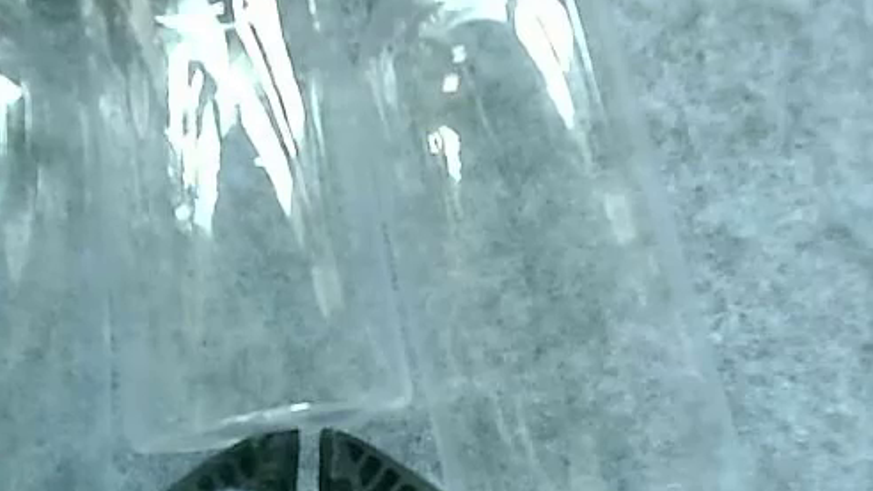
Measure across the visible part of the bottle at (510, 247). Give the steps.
Real size: about 5.1 cm
Endpoints: (399, 283), (661, 200)
Apparent size = sqrt((661 - 399)^2 + (283 - 200)^2) = 275 px
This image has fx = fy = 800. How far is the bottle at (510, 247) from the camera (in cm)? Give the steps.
Distance from the camera = focal length * real size / apparent size = 800 * 5.1 / 275 = 14.8 cm
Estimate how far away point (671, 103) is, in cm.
15.0
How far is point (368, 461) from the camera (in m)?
0.116
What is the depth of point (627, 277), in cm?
14.4
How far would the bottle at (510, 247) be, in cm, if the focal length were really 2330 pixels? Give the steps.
Distance from the camera = focal length * real size / apparent size = 2330 * 5.1 / 275 = 43.2 cm
